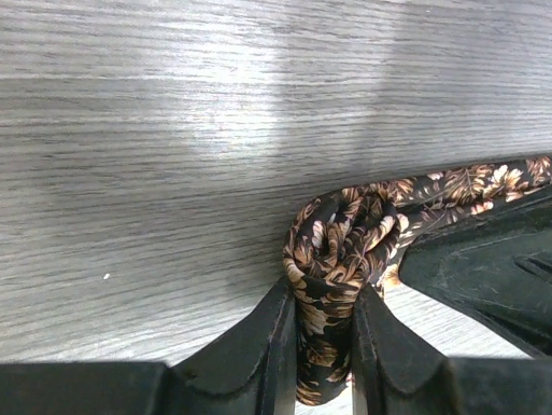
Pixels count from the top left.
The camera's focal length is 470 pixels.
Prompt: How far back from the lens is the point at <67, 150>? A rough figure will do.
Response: The point at <67, 150> sits about 11 cm away.

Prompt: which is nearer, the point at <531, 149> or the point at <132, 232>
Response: The point at <132, 232> is in front.

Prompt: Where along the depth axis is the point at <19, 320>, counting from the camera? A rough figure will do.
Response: Close to 13 cm.

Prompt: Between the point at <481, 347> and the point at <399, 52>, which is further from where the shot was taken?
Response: Farther: the point at <481, 347>

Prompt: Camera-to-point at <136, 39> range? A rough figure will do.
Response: The camera is 11 cm from the point at <136, 39>.

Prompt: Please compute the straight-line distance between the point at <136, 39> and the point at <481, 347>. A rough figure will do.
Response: Close to 27 cm.

